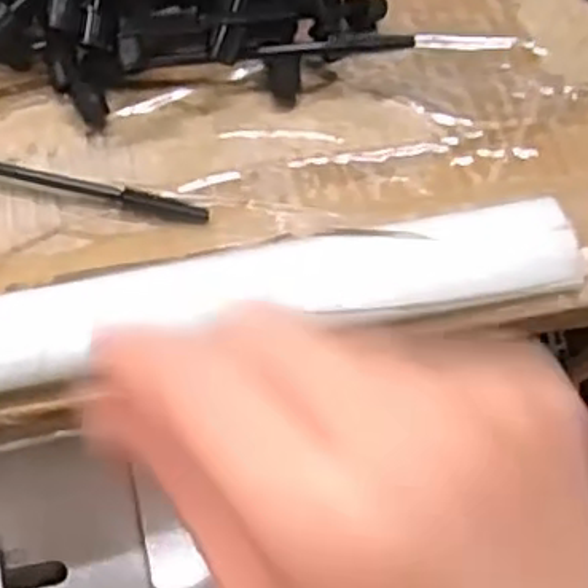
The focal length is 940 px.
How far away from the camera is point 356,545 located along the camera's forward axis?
140mm

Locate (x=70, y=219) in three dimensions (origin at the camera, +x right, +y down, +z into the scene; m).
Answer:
(-0.065, -0.022, 0.270)

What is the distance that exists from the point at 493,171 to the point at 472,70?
0.039 meters

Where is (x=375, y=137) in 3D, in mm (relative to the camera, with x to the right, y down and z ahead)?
(24, -48, 294)

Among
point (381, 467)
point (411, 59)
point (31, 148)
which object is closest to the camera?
point (381, 467)

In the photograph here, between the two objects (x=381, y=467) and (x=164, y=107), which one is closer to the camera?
(x=381, y=467)

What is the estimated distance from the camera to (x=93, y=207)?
0.273m

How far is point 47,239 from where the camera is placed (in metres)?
0.267

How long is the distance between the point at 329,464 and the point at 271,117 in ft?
0.562

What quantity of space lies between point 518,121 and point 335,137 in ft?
0.190

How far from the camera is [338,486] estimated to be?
0.142 metres

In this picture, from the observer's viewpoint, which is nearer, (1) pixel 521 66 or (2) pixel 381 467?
(2) pixel 381 467

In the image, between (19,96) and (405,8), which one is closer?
(19,96)

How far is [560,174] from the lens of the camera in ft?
0.968

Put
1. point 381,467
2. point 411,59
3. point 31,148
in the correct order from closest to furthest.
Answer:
point 381,467
point 31,148
point 411,59

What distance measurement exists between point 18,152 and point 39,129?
0.033 ft

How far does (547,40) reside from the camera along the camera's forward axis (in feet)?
1.049

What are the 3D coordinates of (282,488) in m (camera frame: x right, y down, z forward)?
(-0.002, 0.029, 0.145)

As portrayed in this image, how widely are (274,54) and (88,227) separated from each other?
0.261 ft

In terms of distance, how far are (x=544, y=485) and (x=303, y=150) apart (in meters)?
0.155

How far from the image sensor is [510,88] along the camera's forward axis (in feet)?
1.014

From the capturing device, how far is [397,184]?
0.286 metres

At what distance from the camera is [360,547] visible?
0.140 meters
